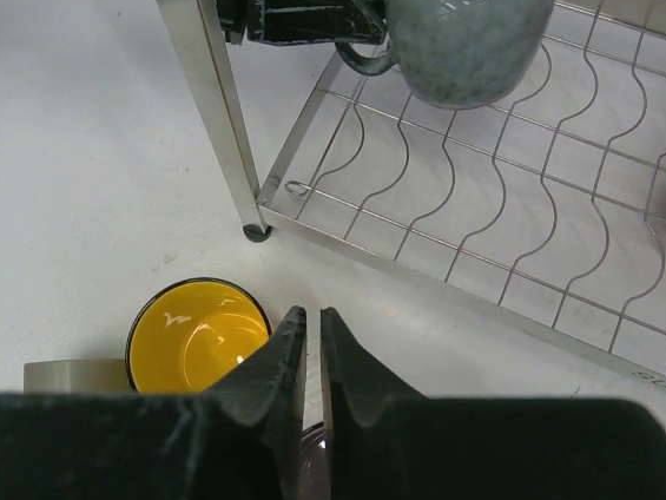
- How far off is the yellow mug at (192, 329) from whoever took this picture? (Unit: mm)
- 342 mm.
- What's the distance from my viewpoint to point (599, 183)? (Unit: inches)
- I'd estimate 15.4 in.
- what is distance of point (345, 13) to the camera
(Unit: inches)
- About 10.9 in.
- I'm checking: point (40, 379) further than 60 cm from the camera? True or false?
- false
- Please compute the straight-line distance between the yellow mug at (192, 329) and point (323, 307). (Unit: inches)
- About 4.0 in.
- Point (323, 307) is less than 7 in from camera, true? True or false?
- false
